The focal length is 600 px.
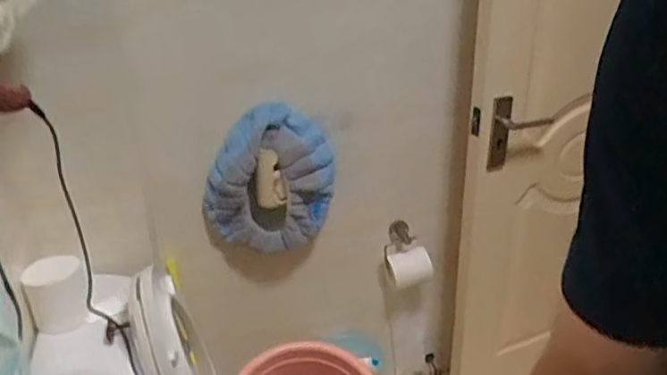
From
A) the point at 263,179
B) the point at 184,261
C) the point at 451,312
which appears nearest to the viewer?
the point at 263,179

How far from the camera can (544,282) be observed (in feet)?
5.49

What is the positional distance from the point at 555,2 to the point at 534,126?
0.946ft

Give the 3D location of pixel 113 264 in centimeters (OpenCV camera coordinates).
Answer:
(-51.6, 18.1, 140.6)

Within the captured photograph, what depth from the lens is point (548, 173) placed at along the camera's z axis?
1.50m

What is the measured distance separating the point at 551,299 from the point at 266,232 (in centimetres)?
83.2

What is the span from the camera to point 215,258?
5.430 feet

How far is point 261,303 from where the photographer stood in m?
1.93

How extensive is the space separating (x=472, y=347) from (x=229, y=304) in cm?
73.0

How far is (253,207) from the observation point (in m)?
1.48

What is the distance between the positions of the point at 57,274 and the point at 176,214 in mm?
389

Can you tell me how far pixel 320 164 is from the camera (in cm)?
147.8

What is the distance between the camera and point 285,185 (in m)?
1.44

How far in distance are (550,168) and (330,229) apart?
0.70 metres

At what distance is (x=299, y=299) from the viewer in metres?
2.01

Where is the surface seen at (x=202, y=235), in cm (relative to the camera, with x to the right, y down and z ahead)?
(-34.2, 12.5, 156.7)

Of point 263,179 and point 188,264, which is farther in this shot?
point 188,264

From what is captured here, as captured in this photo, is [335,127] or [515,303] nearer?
[335,127]

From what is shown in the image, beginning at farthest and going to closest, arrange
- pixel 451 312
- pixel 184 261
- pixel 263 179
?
pixel 451 312, pixel 184 261, pixel 263 179

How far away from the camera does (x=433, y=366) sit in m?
1.93

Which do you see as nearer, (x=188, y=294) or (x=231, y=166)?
(x=231, y=166)

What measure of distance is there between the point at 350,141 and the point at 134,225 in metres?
0.58

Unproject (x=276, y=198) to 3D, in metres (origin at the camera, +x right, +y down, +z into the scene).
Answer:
(-0.140, 0.028, 1.486)
